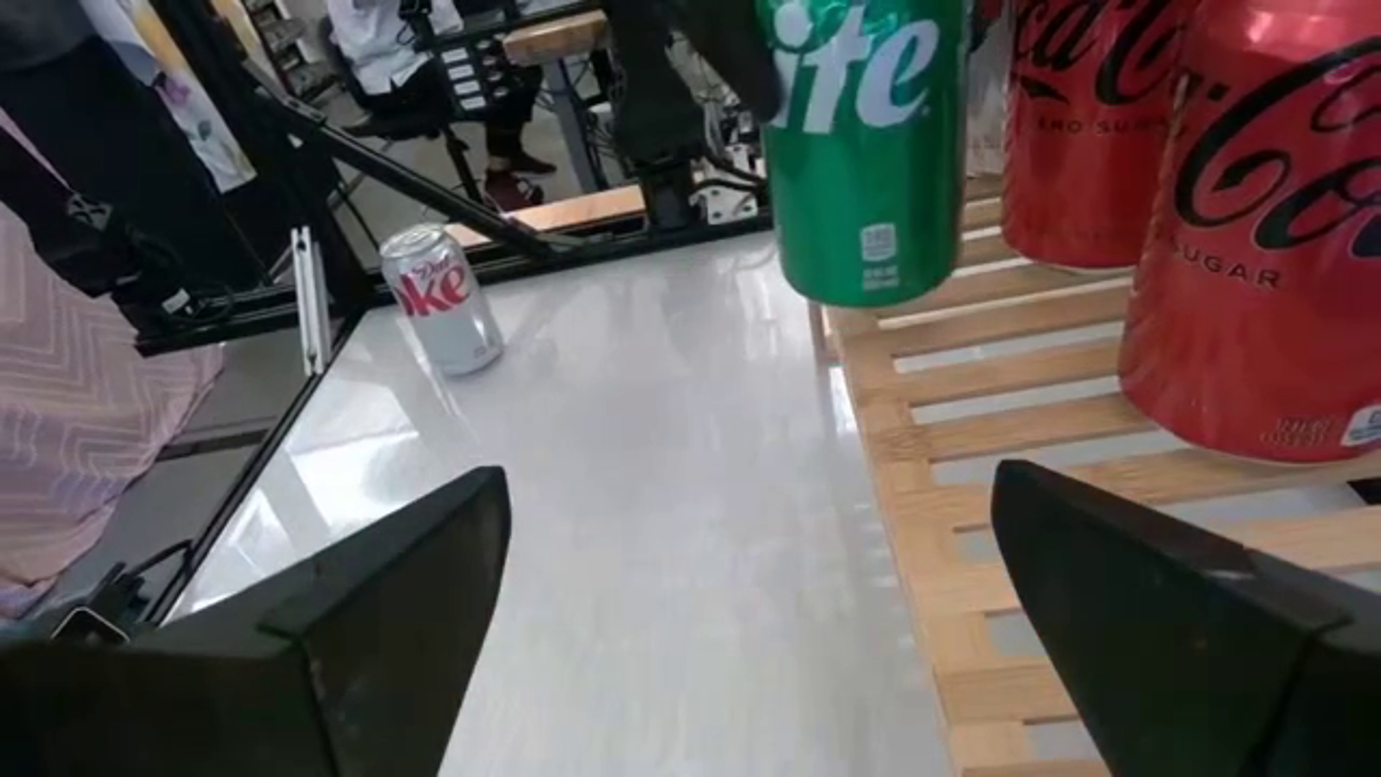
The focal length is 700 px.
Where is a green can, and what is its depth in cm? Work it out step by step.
Pixel: (866, 130)
Opposite edges: (767, 154), (963, 154)
Apparent span = 963 − 767 = 196 px
Physical span ≈ 6.1 cm
Depth = focal length × physical span / apparent span = 700 × 6.1 / 196 = 21.8 cm
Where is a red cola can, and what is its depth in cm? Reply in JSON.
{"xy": [1254, 324], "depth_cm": 16.1}
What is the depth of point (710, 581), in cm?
40.8
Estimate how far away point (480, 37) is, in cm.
203.5
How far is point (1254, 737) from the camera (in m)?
0.063
